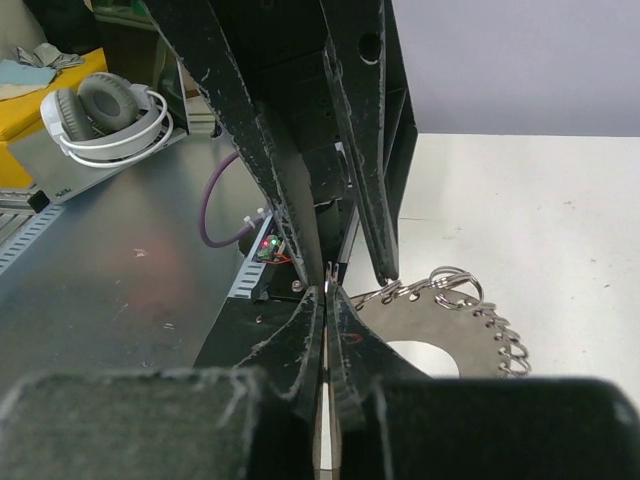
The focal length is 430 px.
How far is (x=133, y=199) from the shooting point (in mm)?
668

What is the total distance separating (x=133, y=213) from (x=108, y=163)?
11.1cm

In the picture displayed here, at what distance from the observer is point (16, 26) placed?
2.323 metres

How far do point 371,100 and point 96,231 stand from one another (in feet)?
1.904

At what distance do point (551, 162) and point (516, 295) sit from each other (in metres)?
0.249

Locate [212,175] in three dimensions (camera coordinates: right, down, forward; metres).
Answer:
(-0.160, -0.096, 0.649)

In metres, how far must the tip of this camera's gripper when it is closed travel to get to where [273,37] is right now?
0.094

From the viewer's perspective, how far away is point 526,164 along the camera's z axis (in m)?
0.590

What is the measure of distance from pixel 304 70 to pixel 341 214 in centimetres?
38.8

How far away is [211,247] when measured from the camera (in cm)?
56.1

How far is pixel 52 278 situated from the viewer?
0.562 metres

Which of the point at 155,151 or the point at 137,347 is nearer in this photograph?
the point at 137,347

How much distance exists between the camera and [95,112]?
76.3 centimetres

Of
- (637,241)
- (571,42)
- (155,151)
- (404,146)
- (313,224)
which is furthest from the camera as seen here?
(155,151)

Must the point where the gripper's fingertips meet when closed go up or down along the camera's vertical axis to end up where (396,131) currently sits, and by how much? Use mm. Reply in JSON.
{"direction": "up", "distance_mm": 68}

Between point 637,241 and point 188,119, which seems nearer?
point 637,241

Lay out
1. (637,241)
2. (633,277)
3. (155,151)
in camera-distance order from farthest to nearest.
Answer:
(155,151) → (637,241) → (633,277)

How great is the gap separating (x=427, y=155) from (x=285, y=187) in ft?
1.692

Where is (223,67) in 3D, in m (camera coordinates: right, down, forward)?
(-0.033, -0.059, 0.149)

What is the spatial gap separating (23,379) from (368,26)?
1.639 feet

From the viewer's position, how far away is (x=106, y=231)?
0.619 m

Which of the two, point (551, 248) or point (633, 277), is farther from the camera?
point (551, 248)

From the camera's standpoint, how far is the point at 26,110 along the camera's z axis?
205.0cm

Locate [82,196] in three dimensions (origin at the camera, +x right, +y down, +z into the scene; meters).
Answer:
(-0.378, -0.069, 0.695)

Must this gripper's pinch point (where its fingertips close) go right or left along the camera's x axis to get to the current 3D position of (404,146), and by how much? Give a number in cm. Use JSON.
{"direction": "right", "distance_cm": 3.8}

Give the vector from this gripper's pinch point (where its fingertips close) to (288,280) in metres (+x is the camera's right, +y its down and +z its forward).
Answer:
(-0.038, 0.027, 0.341)

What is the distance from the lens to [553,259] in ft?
1.522
